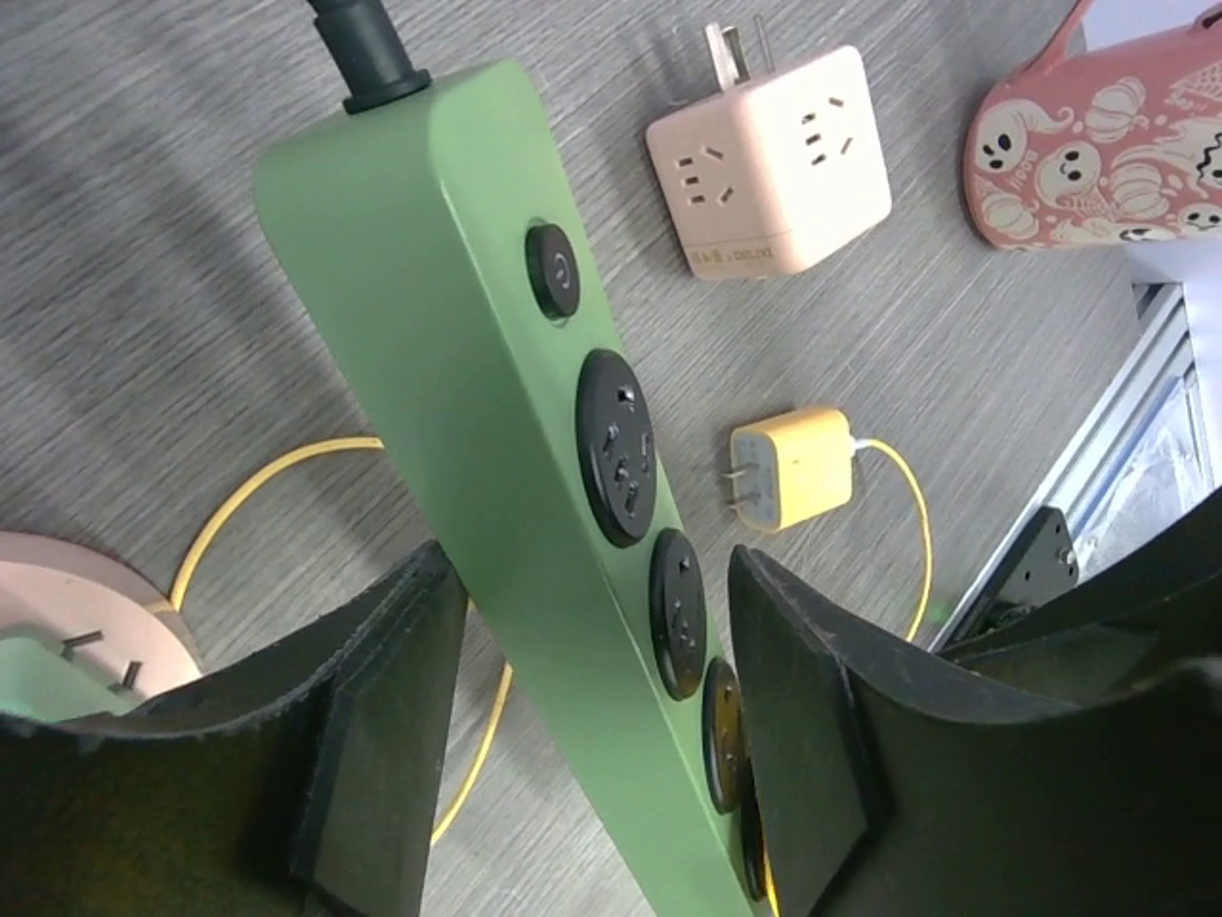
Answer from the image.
- camera frame: the location of the yellow plug at (791, 459) relative to the white adapter at (770, 167), as left/right, up/down, forward/back distances? (Unit: centimeters) A rough figure will do.
- Right: 2 centimetres, down: 9 centimetres and forward: 6 centimetres
- Quick check: is the yellow plug too wide for fingers that open to 10 centimetres? (Y/N)
- N
